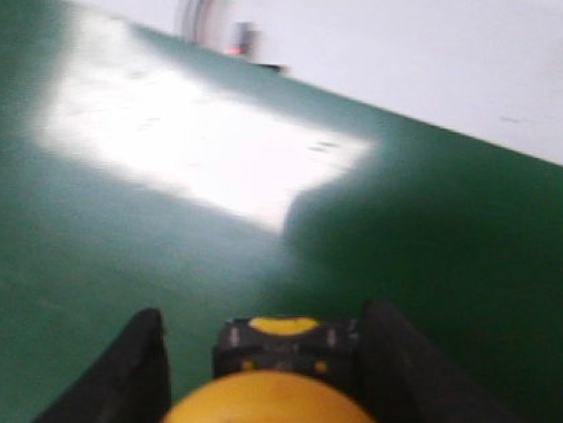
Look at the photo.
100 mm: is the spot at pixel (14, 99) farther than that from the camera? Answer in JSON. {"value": true}
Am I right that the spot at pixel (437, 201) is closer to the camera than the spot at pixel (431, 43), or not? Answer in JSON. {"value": true}
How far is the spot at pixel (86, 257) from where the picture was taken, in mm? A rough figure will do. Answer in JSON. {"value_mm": 218}
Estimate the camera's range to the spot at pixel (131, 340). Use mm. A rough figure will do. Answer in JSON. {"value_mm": 100}
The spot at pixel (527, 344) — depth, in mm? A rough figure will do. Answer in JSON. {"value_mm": 202}
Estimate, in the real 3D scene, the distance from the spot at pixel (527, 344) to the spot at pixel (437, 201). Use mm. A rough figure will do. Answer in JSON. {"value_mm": 50}
